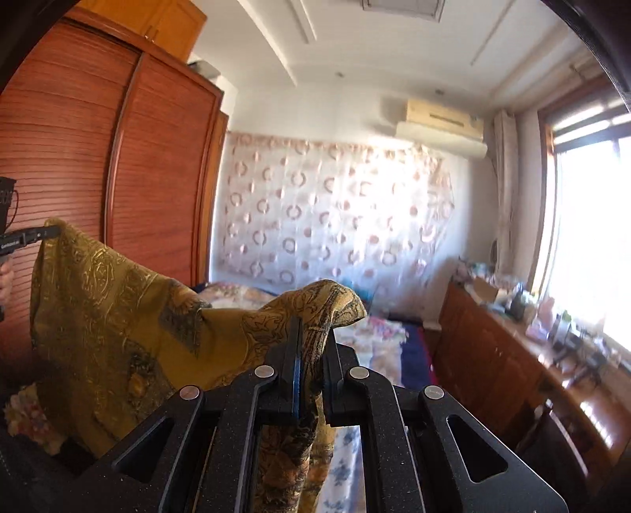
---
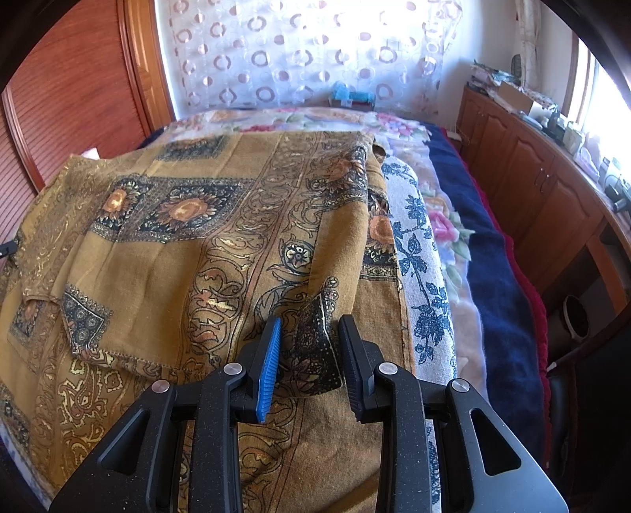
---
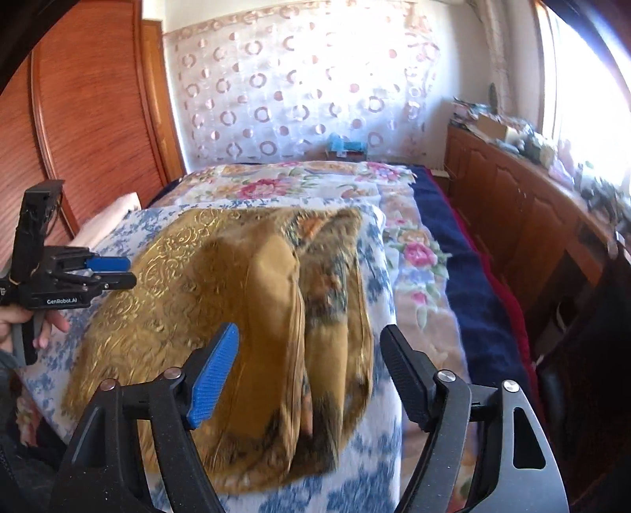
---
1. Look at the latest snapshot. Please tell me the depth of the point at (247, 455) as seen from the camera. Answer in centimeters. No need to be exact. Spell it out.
Twelve centimetres.
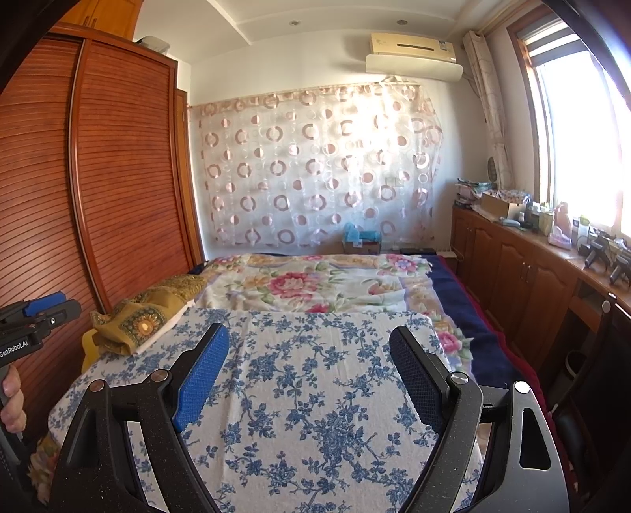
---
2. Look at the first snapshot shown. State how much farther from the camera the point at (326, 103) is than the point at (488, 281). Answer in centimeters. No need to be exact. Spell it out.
Fifty-nine centimetres.
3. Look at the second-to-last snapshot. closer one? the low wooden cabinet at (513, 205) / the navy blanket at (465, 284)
The navy blanket.
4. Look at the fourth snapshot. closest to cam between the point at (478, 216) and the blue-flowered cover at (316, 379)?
The blue-flowered cover at (316, 379).
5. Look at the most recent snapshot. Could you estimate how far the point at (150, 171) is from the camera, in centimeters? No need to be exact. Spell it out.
One hundred one centimetres.
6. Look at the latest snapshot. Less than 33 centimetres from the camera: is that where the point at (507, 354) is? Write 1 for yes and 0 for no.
0
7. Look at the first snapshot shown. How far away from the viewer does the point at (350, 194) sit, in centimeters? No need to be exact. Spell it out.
Two hundred thirteen centimetres.
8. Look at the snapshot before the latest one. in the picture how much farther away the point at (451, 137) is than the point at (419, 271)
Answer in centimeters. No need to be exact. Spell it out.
Ninety-five centimetres.
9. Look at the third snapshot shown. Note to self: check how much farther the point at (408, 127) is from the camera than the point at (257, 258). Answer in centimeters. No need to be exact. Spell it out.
One hundred forty-four centimetres.
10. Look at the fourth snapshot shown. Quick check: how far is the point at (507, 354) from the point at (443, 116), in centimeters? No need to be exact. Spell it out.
Two hundred two centimetres.
